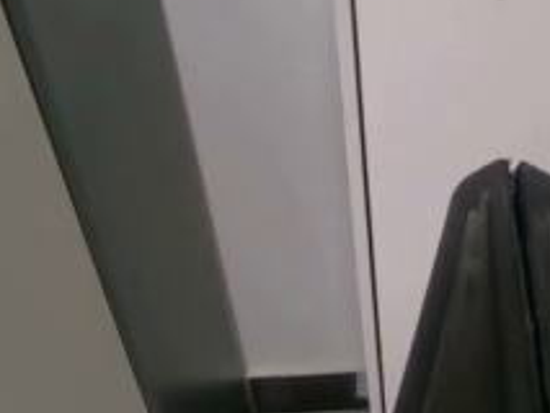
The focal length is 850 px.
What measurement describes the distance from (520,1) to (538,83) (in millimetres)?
67

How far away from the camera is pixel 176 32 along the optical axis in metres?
0.880

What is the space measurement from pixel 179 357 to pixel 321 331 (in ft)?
1.017

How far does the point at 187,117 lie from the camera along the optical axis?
94.0cm

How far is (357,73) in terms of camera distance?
0.579 meters

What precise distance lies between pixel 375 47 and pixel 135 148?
27.1 cm

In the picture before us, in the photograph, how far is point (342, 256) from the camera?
1043 millimetres

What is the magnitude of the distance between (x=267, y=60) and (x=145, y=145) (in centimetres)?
17.4

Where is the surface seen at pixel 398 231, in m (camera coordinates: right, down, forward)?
(0.102, 0.020, 0.679)

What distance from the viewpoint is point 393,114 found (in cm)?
60.2

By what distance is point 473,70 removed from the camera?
57.1cm

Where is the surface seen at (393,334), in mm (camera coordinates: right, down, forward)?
(109, 116, 753)

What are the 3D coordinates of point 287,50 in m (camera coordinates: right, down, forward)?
(0.017, -0.159, 0.880)

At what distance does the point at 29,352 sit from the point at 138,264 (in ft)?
0.371

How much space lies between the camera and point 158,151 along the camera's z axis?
2.714 ft

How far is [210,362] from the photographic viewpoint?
1004mm

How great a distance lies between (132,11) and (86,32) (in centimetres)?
11.3

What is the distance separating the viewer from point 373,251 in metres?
0.691
